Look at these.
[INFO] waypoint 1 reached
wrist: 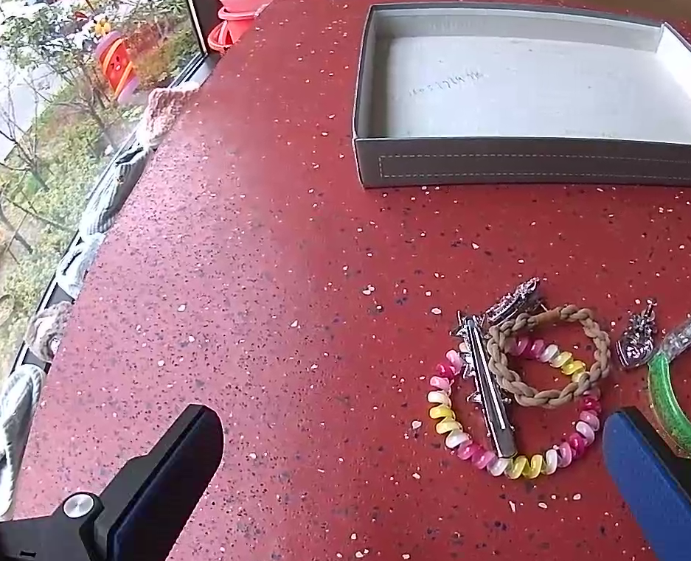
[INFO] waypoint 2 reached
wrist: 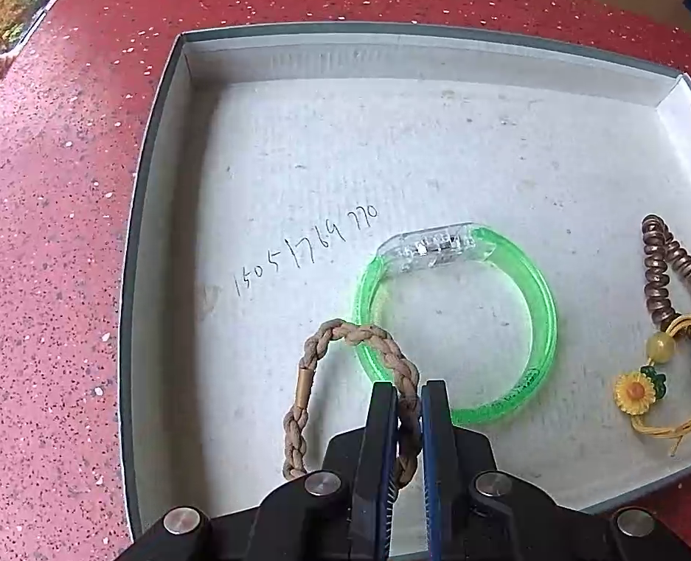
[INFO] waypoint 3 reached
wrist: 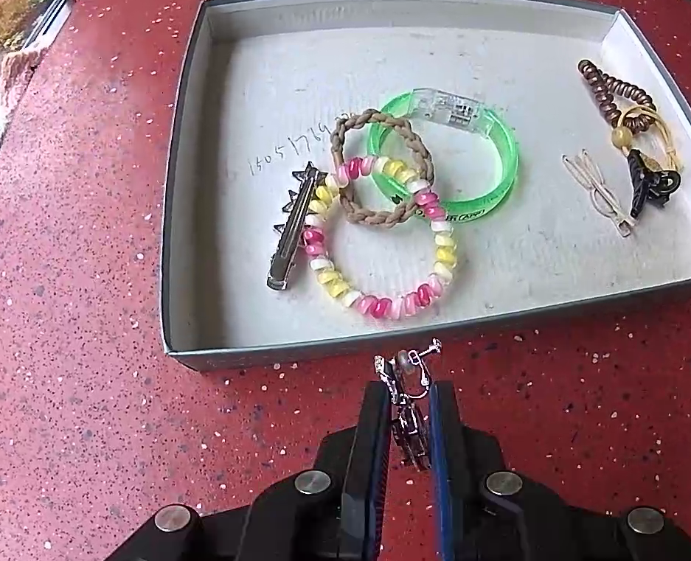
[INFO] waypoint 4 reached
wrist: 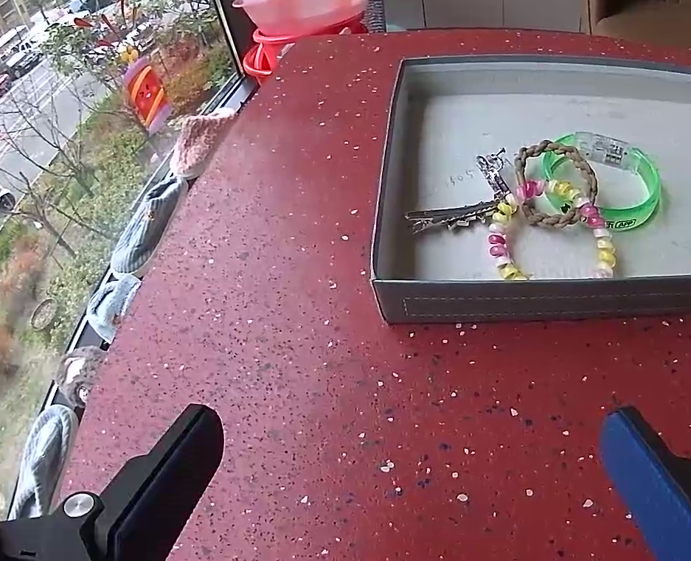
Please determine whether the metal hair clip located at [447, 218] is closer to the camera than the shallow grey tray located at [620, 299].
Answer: No
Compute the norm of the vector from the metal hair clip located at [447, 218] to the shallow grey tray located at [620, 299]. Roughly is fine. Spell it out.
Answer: One hundred five millimetres
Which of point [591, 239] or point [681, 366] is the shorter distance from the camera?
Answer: Point [681, 366]
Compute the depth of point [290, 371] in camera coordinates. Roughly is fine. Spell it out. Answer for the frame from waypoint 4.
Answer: Two hundred nineteen millimetres
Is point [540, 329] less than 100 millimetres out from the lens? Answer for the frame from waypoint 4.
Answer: No
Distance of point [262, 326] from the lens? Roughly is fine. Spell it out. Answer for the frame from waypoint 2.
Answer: One hundred fifty-seven millimetres
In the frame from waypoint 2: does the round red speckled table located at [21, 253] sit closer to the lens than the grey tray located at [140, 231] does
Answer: No
